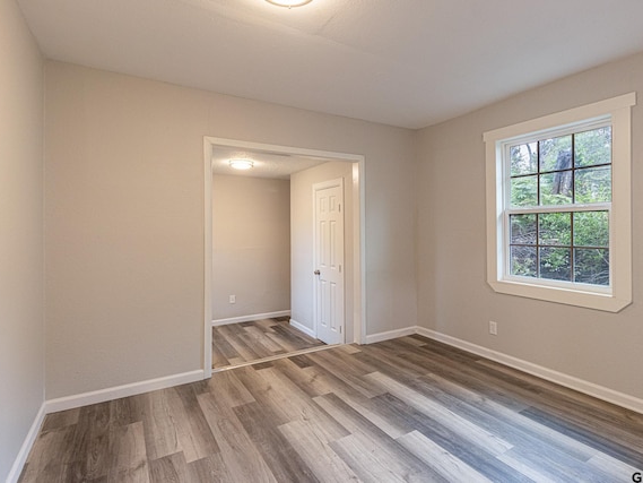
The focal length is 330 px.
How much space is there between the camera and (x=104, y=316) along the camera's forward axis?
8.37 feet

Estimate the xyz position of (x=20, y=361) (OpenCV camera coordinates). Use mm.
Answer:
(-1683, 672, 1878)

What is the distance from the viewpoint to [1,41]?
1.61m

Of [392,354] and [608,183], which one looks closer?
[608,183]

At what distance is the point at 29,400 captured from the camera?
2.04 meters

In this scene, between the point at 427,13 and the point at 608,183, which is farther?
the point at 608,183

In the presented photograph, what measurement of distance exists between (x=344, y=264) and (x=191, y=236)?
6.62 ft

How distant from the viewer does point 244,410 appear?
241 centimetres

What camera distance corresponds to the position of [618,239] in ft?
7.88

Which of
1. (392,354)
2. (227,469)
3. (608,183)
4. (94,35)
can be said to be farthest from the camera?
(392,354)

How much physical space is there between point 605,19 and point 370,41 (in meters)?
1.37

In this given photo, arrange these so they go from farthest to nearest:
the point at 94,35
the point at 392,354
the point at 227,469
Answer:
the point at 392,354 > the point at 94,35 > the point at 227,469

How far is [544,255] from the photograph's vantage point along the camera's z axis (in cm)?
297

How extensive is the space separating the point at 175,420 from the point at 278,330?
302 centimetres

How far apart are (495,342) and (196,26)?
361 cm

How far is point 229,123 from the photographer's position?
302cm

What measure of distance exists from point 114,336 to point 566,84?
413 centimetres

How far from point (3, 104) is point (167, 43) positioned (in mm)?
1002

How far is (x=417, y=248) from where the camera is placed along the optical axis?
415 cm

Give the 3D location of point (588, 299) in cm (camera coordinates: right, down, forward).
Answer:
(210, 45, 256)

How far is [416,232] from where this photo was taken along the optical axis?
415cm

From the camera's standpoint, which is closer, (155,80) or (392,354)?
(155,80)

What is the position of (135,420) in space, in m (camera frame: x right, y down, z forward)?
(-1.28, 1.23, 2.29)
